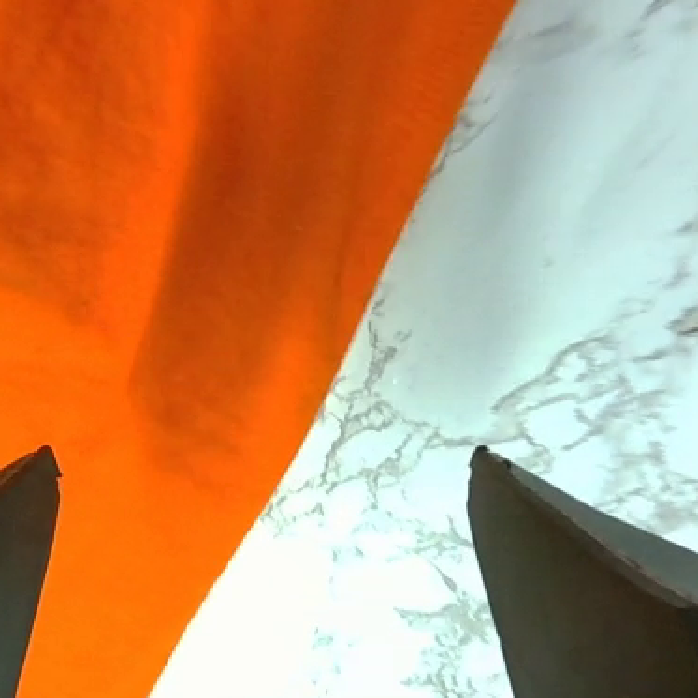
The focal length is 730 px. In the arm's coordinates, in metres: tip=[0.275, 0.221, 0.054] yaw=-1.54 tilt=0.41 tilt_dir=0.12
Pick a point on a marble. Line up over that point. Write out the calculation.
Marble: at (624, 300)
Spot straight below the gripper: (266, 382)
Gap right in the image ≈ 0.087 m
Gap up in the image ≈ 0.020 m
Image right, in the arm's axes = (cos(yaw), sin(yaw)) = (cos(-1.54), sin(-1.54)) = (0.031, -1.000)
Image up, in the arm's axes = (-sin(yaw), cos(yaw)) = (1.000, 0.031)
Move = gap right × image right + gap up × image up = 0.087 × (0.031, -1.000) + 0.020 × (1.000, 0.031) = (0.023, -0.086) m
Goal = tip + move = (0.275, 0.221) + (0.023, -0.086) = (0.298, 0.135) m
Distance to move = √(0.023² + (-0.086)²) = 0.089 m
Lined up before moving (within 0.02 m)? 0.089 ≥ 0.02, so no
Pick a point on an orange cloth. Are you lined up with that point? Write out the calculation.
Orange cloth: at (68, 184)
Spot straight below the gripper: (266, 382)
Gap right in the image ≈ -0.044 m
Gap up in the image ≈ 0.049 m
Image right, in the arm's axes = (cos(yaw), sin(yaw)) = (cos(-1.54), sin(-1.54)) = (0.031, -1.000)
Image up, in the arm's axes = (-sin(yaw), cos(yaw)) = (1.000, 0.031)
Move = gap right × image right + gap up × image up = -0.044 × (0.031, -1.000) + 0.049 × (1.000, 0.031) = (0.048, 0.046) m
Goal = tip + move = (0.275, 0.221) + (0.048, 0.046) = (0.323, 0.267) m
Distance to move = √(0.048² + 0.046²) = 0.066 m
Lined up (within 0.02 m)? 0.066 ≥ 0.02, so no
